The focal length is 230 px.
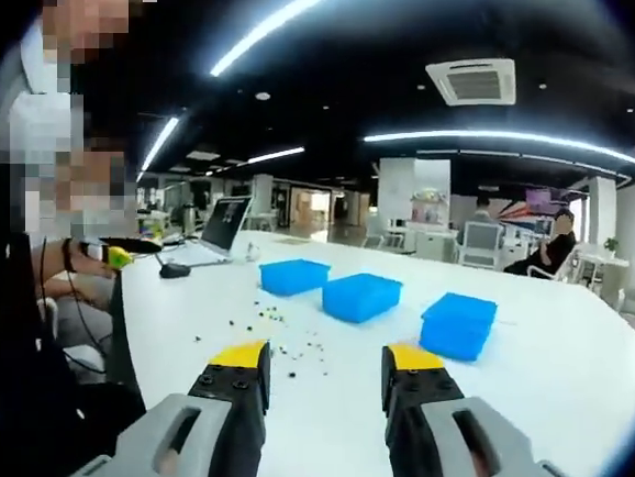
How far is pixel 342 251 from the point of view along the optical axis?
1200mm

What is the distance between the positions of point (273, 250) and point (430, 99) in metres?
2.812

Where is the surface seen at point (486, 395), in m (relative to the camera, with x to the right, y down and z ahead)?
(0.211, 0.200, 0.183)

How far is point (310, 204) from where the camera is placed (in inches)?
195.50

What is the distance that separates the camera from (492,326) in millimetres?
357

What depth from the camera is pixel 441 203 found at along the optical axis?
3.631 meters

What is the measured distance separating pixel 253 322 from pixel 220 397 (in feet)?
1.183

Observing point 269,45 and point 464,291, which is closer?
point 464,291

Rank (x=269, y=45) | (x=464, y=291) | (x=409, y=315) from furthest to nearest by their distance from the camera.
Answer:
(x=269, y=45) → (x=464, y=291) → (x=409, y=315)

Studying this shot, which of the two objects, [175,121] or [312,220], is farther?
[312,220]

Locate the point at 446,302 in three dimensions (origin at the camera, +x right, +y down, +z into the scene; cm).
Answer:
(26.6, 13.4, 41.4)

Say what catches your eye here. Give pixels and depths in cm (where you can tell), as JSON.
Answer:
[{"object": "bins", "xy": [360, 297]}, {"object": "resistors", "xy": [283, 351], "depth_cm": 31.2}]

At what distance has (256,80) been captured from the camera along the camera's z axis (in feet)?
8.082

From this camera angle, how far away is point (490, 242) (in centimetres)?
207.6

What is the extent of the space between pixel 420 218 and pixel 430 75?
102.71 inches

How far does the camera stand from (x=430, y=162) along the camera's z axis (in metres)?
3.830

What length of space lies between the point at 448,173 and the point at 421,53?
2.510 m

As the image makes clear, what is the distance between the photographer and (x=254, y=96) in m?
2.879
